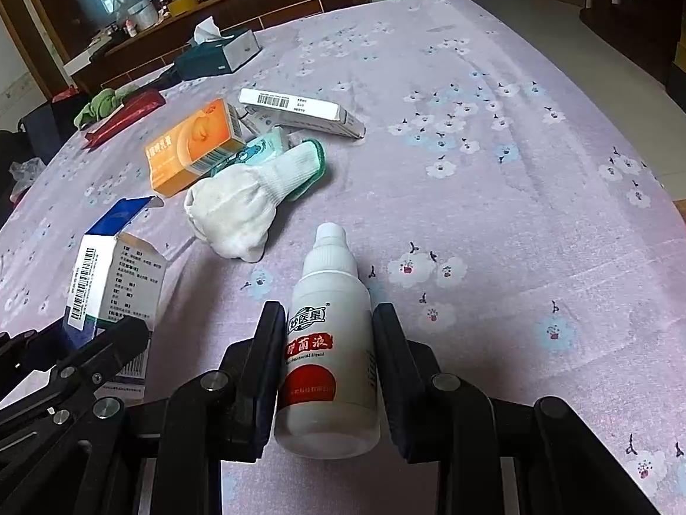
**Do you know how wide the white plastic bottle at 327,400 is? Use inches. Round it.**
1 in

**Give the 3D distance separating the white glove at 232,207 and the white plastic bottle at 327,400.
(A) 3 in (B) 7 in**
(B)

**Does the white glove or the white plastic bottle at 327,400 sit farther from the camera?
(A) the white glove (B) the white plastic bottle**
(A)

